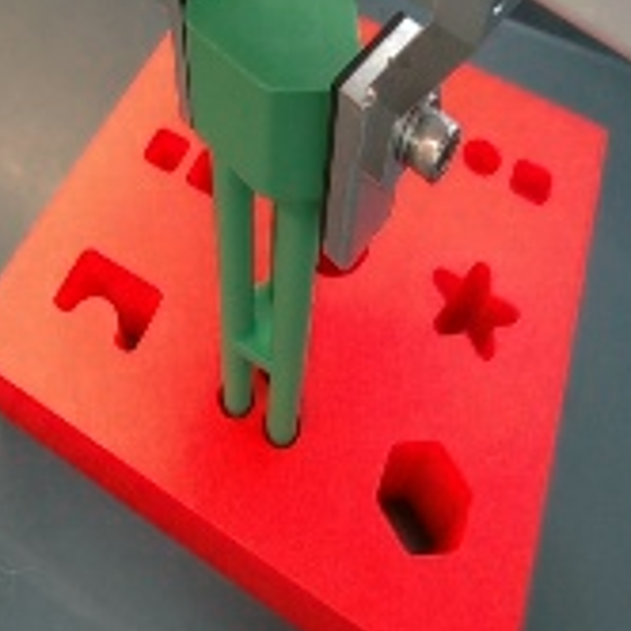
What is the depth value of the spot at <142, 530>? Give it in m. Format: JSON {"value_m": 0.258}
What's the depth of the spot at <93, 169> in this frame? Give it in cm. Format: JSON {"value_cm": 27.2}
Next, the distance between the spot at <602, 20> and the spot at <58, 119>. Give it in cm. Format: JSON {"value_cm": 34.1}
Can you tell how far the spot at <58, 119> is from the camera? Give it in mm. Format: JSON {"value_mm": 346}
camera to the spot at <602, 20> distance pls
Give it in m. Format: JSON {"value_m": 0.069}
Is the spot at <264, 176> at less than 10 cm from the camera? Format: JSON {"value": false}
